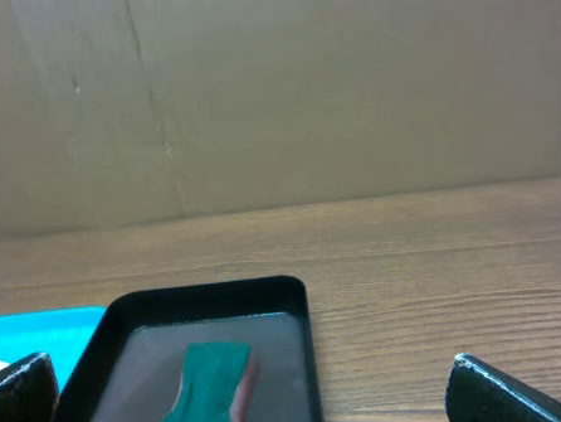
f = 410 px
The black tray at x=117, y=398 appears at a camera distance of 33.4 cm.
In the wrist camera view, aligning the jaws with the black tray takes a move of 10.9 cm to the left and 19.7 cm down.
